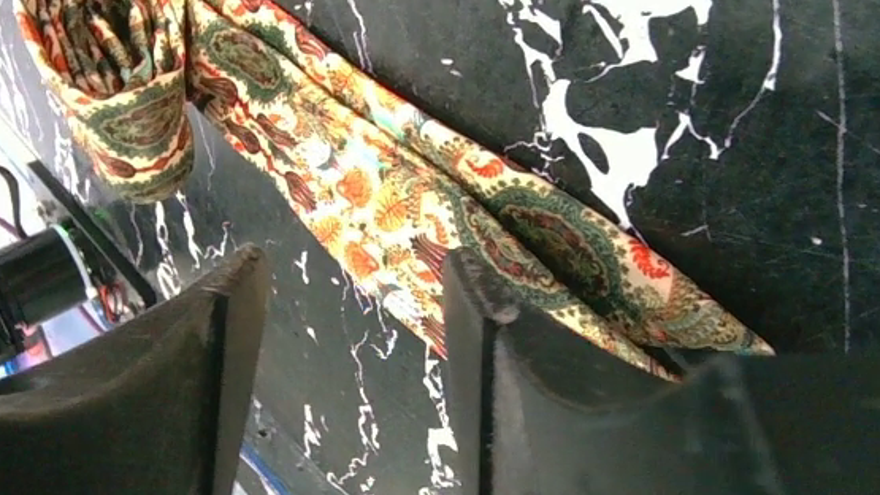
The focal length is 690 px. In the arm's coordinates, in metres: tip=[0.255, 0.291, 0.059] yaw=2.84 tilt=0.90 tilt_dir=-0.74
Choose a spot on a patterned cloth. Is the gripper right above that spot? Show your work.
Patterned cloth: pixel (154, 35)
Going straight down, the gripper lands at: (460, 200)
Offset right in the image ≈ -0.131 m
Offset up in the image ≈ 0.013 m
Image right, in the arm's axes = (cos(yaw), sin(yaw)) = (cos(2.84), sin(2.84)) = (-0.955, 0.297)
Image up, in the arm's axes = (-sin(yaw), cos(yaw)) = (-0.297, -0.955)
Move = offset right × image right + offset up × image up = -0.131 × (-0.955, 0.297) + 0.013 × (-0.297, -0.955) = (0.121, -0.051) m
New position = tip + move = (0.255, 0.291) + (0.121, -0.051) = (0.376, 0.240) m
Distance to move = √(0.121² + (-0.051)²) = 0.131 m
Lined up (within 0.02 m)? 0.131 ≥ 0.02, so no
